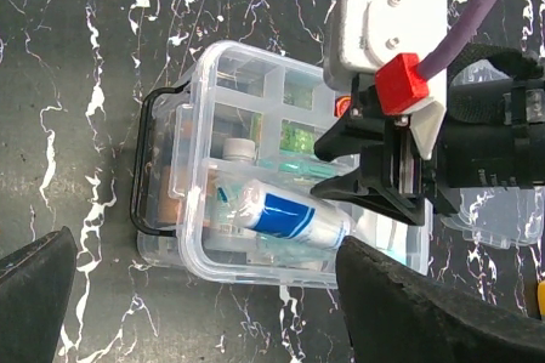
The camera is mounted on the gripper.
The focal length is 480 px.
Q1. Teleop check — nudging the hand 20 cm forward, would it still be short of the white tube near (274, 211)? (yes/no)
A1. no

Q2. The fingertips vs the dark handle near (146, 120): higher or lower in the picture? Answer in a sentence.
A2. The fingertips are lower in the picture.

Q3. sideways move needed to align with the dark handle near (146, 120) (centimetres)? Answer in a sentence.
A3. Lining my fingers up with the dark handle near (146, 120) takes a sideways move of 5.3 cm left.

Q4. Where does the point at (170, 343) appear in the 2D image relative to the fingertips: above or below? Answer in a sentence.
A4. In the 2D image, the point at (170, 343) is below the fingertips.

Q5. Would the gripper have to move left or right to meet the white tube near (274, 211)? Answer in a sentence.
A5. The lateral correction needed for the white tube near (274, 211) is to the right.

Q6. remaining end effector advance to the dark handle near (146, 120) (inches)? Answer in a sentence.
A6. Depth-wise, along the approach, the dark handle near (146, 120) lies in front of the fingers by 8.7 in.

